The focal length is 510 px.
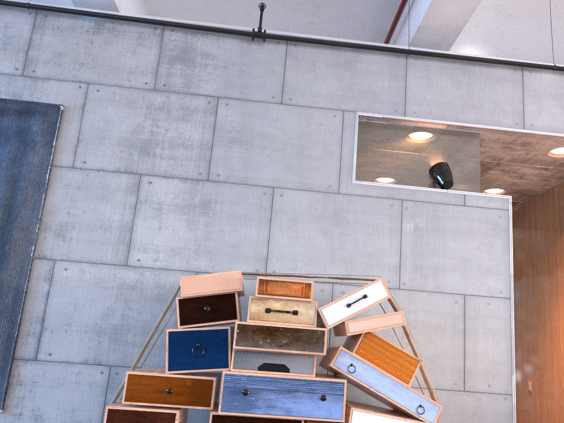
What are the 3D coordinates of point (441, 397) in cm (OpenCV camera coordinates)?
(114, 133, 356)

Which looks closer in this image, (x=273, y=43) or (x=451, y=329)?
(x=451, y=329)

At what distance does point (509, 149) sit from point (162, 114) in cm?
301

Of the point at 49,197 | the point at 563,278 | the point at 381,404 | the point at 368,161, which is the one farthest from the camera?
the point at 563,278

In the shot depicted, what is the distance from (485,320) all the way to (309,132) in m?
1.96

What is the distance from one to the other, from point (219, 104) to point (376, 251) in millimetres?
1682

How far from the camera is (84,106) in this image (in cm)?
400

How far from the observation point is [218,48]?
4.16 meters

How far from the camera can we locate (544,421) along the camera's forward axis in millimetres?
5039

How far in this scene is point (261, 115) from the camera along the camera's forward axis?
4.04 metres

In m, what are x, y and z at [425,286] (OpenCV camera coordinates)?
(1.07, 0.57, 3.75)

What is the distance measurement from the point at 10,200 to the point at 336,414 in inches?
108

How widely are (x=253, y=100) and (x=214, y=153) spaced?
0.54 meters

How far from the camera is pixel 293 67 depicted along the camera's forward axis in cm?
415

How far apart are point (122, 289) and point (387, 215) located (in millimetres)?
2024

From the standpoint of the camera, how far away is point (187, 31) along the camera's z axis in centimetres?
419

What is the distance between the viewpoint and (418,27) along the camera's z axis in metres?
4.15

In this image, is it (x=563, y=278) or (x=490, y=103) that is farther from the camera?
(x=563, y=278)

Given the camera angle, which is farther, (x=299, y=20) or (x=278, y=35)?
(x=299, y=20)

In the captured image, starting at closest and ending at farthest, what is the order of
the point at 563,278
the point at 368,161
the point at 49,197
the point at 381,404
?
the point at 381,404
the point at 49,197
the point at 368,161
the point at 563,278

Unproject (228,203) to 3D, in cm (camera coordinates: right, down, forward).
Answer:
(-40, -6, 385)

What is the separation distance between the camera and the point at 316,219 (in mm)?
3848

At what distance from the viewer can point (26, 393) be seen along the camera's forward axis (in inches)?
136
